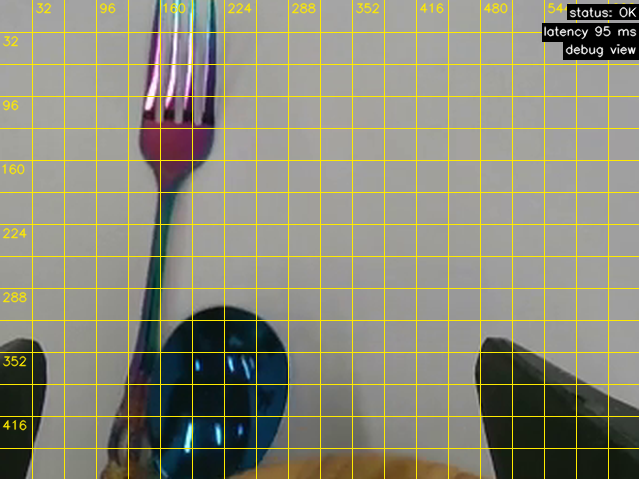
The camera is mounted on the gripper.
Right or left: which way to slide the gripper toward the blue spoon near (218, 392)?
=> Pretty sure it's left.
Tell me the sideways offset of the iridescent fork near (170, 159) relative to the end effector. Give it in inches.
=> That's 1.3 inches to the left.
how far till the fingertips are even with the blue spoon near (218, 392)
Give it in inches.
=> Around 0.8 inches to go.
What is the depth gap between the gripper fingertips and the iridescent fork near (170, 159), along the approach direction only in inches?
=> Roughly 4.3 inches.
